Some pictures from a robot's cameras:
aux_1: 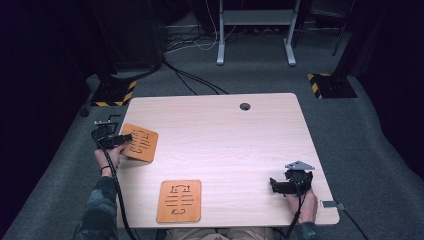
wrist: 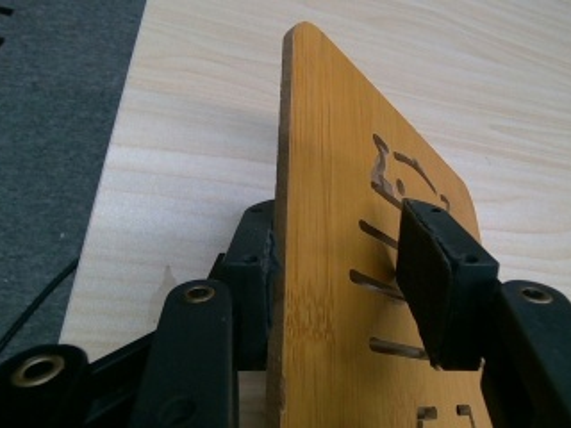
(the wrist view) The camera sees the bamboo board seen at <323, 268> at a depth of 8.7 centimeters.
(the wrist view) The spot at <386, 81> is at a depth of 22.2 centimeters.
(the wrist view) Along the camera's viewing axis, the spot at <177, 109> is 17.8 centimeters out.
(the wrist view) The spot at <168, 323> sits 6.5 centimeters from the camera.
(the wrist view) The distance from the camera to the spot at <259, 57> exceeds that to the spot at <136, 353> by 13.4 centimeters.
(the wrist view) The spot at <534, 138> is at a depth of 23.7 centimeters.
